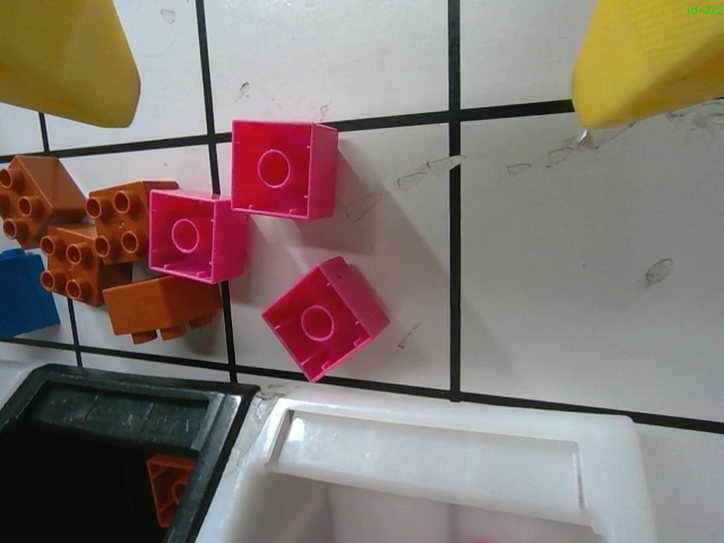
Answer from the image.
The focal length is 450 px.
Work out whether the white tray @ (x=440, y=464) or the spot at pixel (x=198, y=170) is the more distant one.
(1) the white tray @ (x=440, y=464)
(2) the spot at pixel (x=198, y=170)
2
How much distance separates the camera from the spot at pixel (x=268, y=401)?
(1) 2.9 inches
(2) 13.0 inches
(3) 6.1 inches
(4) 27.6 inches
3
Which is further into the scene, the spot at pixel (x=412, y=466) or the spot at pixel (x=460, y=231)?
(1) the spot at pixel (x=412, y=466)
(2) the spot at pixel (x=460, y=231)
2
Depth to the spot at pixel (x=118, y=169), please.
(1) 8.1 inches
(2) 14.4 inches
1
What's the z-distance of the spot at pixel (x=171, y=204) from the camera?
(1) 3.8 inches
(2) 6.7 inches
2
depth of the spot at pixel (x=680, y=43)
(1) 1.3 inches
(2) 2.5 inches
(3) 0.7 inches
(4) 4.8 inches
2
